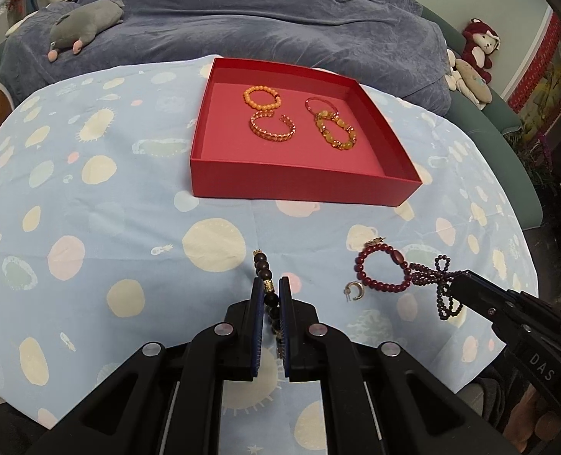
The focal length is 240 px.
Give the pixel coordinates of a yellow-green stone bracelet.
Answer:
(336, 131)

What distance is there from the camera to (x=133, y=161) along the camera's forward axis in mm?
213

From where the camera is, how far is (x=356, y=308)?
195mm

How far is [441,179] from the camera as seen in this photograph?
1.098 feet

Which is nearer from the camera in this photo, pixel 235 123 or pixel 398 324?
pixel 398 324

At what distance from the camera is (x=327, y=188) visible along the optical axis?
220mm

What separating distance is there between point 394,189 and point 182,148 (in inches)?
9.36

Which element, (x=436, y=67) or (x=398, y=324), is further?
(x=436, y=67)

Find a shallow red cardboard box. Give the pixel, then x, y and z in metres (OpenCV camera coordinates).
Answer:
(301, 183), at (0.019, -0.040, 0.209)

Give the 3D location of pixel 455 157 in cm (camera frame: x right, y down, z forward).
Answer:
(39.7, -15.4, 40.6)

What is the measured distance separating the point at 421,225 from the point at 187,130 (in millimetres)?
315

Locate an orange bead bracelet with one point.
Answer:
[262, 98]

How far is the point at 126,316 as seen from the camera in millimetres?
146

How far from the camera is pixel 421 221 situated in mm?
269

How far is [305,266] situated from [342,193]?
0.278 ft

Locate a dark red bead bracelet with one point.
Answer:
(381, 265)

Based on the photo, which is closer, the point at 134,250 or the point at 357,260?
the point at 134,250

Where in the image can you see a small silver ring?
[355,292]

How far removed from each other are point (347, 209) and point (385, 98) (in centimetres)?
38.4

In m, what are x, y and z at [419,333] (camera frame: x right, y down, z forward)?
(0.143, 0.108, 0.193)

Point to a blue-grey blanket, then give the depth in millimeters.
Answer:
(270, 20), 746 millimeters

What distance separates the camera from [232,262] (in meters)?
0.190

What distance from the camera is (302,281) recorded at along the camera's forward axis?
19.6 centimetres
